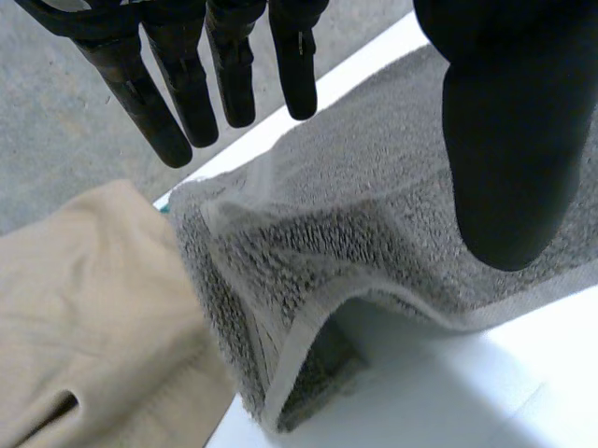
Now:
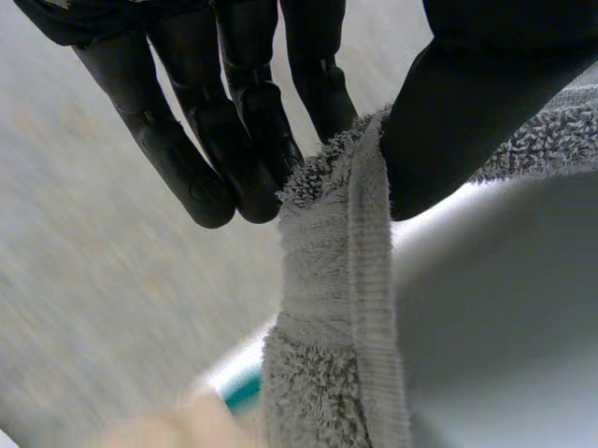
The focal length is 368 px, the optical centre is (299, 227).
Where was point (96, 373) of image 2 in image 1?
[16, 211]
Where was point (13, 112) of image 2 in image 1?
out of view
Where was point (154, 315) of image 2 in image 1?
[73, 152]
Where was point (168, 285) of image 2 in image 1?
[86, 121]
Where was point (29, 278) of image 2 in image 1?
out of view
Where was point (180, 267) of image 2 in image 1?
[97, 102]
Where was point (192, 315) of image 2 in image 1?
[116, 155]
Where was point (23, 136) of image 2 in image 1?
out of view
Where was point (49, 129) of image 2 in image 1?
out of view
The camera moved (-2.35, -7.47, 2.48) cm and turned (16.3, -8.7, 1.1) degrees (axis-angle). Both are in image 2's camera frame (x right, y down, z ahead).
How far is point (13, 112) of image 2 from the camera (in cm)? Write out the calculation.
In image 1: out of view, so can't triangulate
Depth by eye ≈ 46.9 cm
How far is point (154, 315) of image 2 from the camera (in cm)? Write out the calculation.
In image 1: (73, 152)
Lens distortion: small
With the camera's turn undone = (73, 152) rotated by (-16.3, 8.7, -1.1) degrees = (146, 263)
Disparity in y = 263 - 315 = -52 px
Pixels from centre = 263 - 227 = 36 px
Depth = (focal length · move down - pixels from centre · move ahead) / disparity = (368 · (-7.47) - 36 · 2.48) / (-52) = (-2748.96 - 89.28) / (-52) = -2838.24 / (-52) = 54.6 cm
